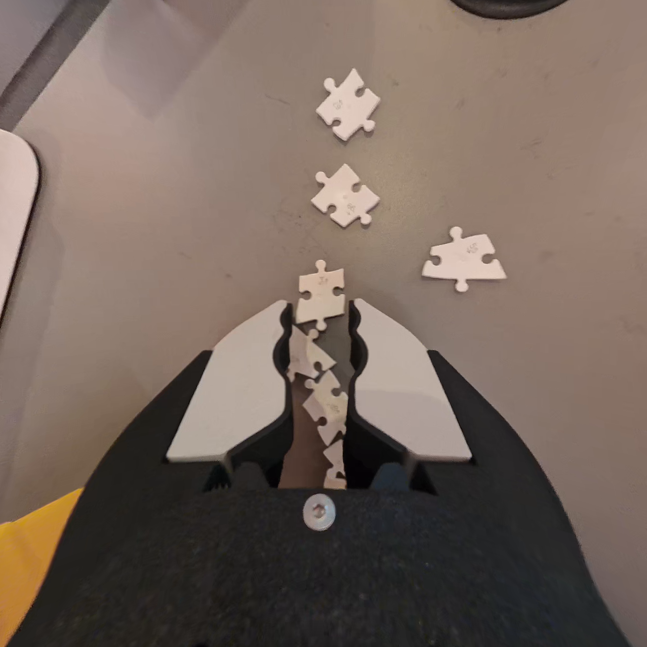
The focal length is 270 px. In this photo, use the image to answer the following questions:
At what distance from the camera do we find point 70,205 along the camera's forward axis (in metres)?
0.184

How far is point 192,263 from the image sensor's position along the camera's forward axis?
0.563ft

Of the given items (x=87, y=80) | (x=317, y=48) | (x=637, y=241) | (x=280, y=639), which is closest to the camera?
(x=280, y=639)

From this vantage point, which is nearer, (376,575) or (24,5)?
(376,575)

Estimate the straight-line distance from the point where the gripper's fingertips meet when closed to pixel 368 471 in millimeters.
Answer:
98

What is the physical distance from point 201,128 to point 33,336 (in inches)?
7.26

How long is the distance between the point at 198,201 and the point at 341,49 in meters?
0.120

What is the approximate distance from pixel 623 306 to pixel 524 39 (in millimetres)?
145

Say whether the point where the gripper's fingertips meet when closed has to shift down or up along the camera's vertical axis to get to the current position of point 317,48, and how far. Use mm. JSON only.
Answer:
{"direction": "up", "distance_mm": 149}

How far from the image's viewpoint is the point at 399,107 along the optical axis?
150 millimetres

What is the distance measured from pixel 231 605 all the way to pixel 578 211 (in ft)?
0.653

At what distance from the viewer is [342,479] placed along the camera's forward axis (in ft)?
0.520

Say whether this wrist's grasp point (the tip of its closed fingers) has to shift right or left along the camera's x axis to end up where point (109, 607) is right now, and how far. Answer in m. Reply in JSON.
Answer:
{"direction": "left", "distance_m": 0.029}

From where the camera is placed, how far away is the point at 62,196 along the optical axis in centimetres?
18.5

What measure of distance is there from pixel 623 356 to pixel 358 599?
175 mm

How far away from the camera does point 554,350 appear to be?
0.461 feet

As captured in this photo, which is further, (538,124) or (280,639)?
(538,124)

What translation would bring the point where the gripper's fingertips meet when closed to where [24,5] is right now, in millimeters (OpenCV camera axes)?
(-204, -209, 43)

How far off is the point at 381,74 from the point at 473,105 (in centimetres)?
5.3

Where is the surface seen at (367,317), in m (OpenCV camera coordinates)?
(0.018, -0.003, 0.111)

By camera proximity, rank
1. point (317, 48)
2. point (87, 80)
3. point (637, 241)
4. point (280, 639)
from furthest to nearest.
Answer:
point (87, 80) > point (317, 48) > point (637, 241) > point (280, 639)

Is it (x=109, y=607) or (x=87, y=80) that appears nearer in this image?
(x=109, y=607)

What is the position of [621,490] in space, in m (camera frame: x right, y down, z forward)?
(0.150, 0.084, 0.137)

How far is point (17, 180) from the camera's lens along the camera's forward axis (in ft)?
0.609

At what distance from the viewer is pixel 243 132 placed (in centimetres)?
16.5

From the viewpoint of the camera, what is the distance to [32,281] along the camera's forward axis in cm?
19.1

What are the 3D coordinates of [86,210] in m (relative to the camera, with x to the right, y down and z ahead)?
(-0.160, -0.076, 0.183)
